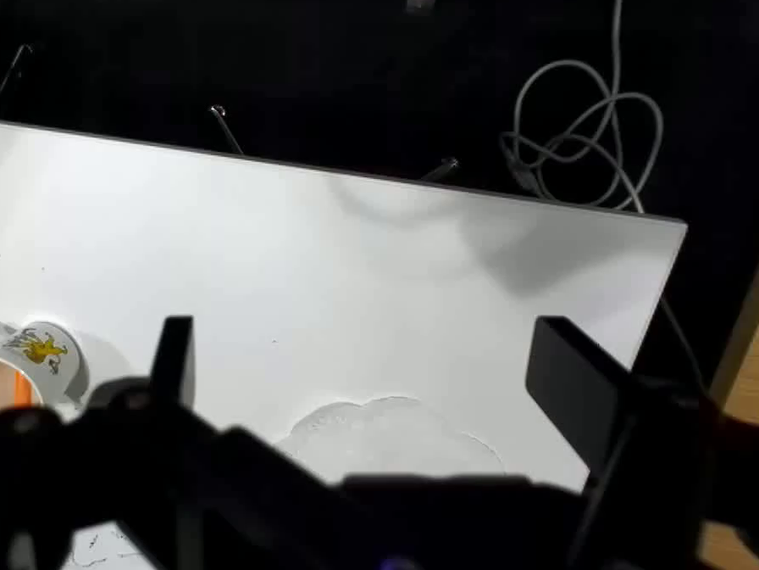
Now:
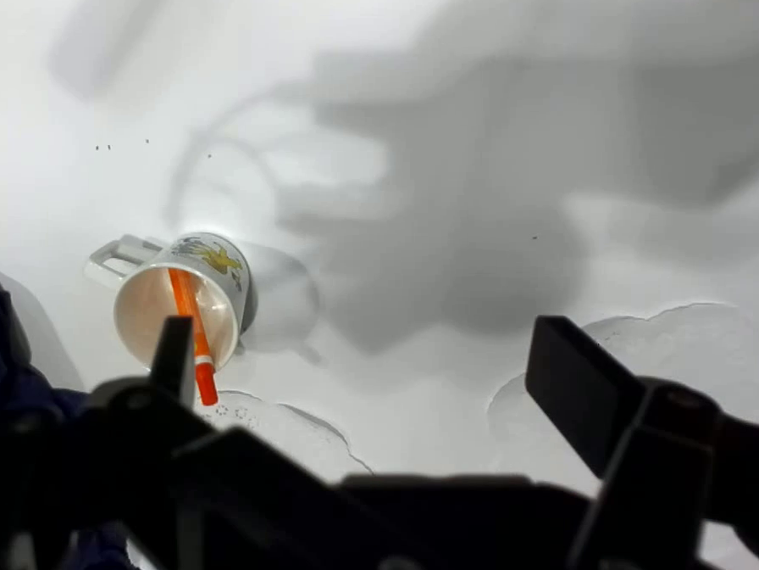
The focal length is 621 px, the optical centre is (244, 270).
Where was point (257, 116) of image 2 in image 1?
[72, 244]
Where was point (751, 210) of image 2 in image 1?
[419, 332]
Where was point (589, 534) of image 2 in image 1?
on the gripper
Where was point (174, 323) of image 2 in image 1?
on the gripper
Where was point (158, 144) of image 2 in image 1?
[7, 258]
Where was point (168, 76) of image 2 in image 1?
[8, 212]
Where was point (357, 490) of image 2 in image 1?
on the gripper
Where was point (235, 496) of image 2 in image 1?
on the gripper
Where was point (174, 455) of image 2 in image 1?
on the gripper
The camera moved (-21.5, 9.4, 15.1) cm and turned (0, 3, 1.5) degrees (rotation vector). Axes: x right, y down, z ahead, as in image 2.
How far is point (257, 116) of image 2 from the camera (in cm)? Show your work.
Same point in image 1: (72, 244)
Lens distortion: small
Without the rotation = (72, 244) rotated by (0, -3, -1.5) degrees = (36, 249)
Parallax in x = 36 - 257 = -221 px
Pixels from centre = 36 - 244 = -208 px
Depth = (focal length · move right - pixels from centre · move ahead) / parallax = (621 · (-21.5) - (-208) · 15.1) / (-221) = (-13351.5 - (-3140.8)) / (-221) = -10210.7 / (-221) = 46.2 cm
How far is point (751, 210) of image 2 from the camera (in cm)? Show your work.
Same point in image 1: (419, 332)
Lens distortion: small
Without the rotation = (419, 332) rotated by (0, -3, -1.5) degrees = (386, 327)
Parallax in x = 386 - 751 = -365 px
Pixels from centre = 386 - 244 = 142 px
Depth = (focal length · move right - pixels from centre · move ahead) / parallax = (621 · (-21.5) - 142 · 15.1) / (-365) = (-13351.5 - 2144.2) / (-365) = -15495.7 / (-365) = 42.5 cm
